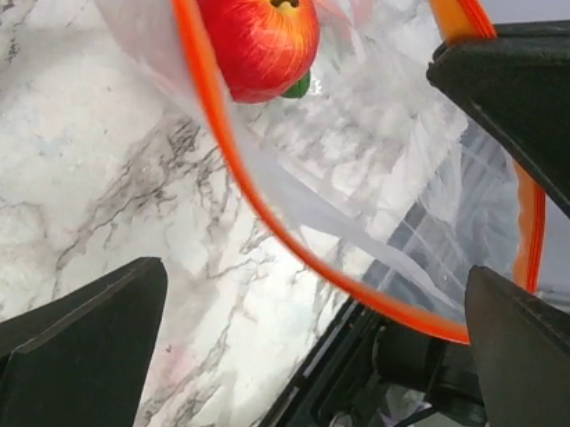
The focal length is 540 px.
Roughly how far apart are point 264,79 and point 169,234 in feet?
0.385

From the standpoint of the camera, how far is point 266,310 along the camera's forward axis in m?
0.407

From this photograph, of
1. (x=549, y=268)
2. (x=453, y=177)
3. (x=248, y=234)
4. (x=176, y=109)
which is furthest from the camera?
(x=549, y=268)

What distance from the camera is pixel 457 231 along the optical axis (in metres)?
0.607

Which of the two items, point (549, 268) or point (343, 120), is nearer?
point (343, 120)

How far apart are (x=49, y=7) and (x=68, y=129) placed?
0.062 m

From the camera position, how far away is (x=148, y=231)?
0.335 metres

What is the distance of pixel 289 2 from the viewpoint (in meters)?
0.287

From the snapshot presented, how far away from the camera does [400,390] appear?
1.639ft

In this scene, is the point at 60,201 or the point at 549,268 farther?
the point at 549,268

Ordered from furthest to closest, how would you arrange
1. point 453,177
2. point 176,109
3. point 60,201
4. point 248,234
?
point 453,177, point 248,234, point 176,109, point 60,201

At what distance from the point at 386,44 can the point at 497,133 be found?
1.229 ft

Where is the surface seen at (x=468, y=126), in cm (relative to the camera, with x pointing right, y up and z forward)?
(21.2, 10.1, 61.0)

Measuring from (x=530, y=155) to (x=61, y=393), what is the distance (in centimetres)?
12.5

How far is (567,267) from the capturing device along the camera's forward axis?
0.704 m

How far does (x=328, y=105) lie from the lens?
1.447 feet

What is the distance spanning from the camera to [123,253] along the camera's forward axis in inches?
12.77

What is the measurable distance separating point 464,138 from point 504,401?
536 mm

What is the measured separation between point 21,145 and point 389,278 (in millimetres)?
338

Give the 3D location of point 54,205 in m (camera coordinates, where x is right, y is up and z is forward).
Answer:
(-0.121, 0.004, 0.296)

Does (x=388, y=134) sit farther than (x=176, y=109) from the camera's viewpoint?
Yes

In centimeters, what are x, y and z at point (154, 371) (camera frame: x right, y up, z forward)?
(-8.0, -9.7, 34.3)

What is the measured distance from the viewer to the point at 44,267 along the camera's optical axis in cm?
29.4
